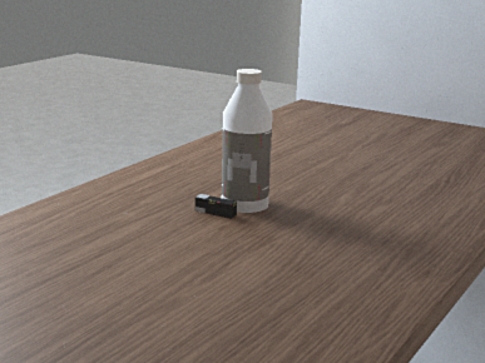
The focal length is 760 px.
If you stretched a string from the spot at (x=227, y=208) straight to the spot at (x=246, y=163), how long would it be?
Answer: Approx. 2.4 in
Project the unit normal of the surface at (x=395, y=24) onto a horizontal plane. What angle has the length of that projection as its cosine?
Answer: Approx. 0 deg
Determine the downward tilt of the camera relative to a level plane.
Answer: Approx. 19 deg
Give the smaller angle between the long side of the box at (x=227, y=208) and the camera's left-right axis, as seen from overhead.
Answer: Approx. 28 deg
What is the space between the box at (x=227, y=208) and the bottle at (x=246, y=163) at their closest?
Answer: Approx. 0.4 in
